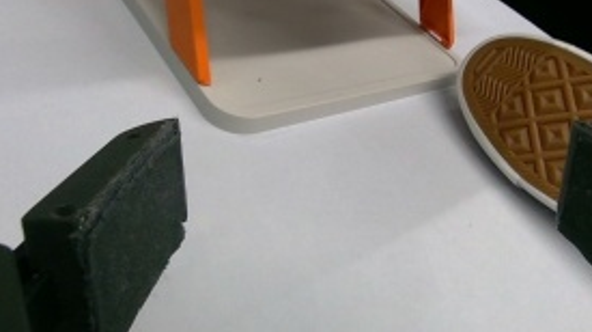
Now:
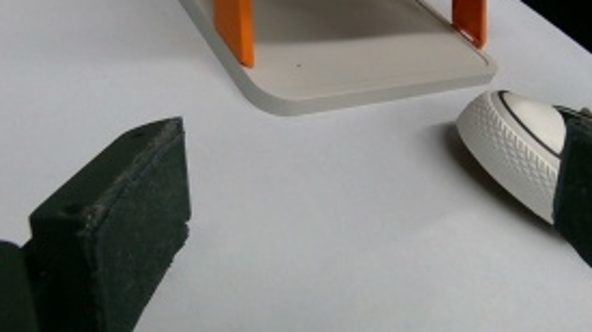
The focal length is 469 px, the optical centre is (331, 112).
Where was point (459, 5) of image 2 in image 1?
[426, 5]
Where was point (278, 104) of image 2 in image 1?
[238, 123]
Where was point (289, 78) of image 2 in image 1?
[249, 94]
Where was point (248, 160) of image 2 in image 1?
[206, 184]
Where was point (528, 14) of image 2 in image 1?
[499, 8]
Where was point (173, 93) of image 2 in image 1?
[129, 117]
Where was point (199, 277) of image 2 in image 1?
[151, 315]
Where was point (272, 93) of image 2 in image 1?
[230, 112]
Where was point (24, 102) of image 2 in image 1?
out of view
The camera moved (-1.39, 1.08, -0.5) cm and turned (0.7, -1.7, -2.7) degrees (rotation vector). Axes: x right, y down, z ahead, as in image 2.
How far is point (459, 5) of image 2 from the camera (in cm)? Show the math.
Same point in image 1: (426, 5)
Lens distortion: small
Without the rotation = (426, 5) rotated by (-0.7, 1.7, 2.7) degrees = (445, 15)
Disparity in x = 445 - 459 = -14 px
Pixels from centre = 445 - 331 = 114 px
Depth = (focal length × move right - pixels from centre × move ahead) / disparity = (469 × (-1.39) - 114 × (-0.5)) / (-14) = (-651.91 - (-57)) / (-14) = -594.91 / (-14) = 42.5 cm
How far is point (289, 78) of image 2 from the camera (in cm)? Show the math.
Same point in image 1: (249, 94)
Lens distortion: small
Without the rotation = (249, 94) rotated by (-0.7, 1.7, 2.7) degrees = (264, 96)
Disparity in x = 264 - 289 = -25 px
Pixels from centre = 264 - 331 = -67 px
Depth = (focal length × move right - pixels from centre × move ahead) / disparity = (469 × (-1.39) - (-67) × (-0.5)) / (-25) = (-651.91 - 33.5) / (-25) = -685.41 / (-25) = 27.4 cm
